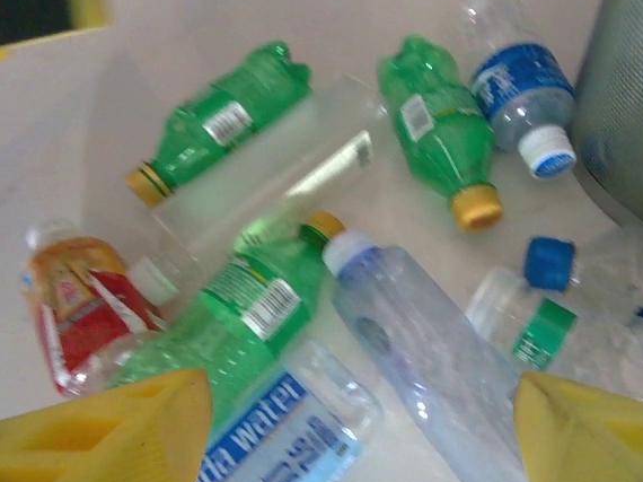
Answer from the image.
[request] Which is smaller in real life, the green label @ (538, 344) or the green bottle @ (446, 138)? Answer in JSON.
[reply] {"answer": "green label"}
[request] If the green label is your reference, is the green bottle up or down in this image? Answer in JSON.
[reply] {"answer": "up"}
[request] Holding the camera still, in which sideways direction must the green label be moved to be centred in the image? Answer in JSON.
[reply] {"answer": "left"}
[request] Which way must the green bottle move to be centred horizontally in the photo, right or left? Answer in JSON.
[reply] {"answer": "left"}
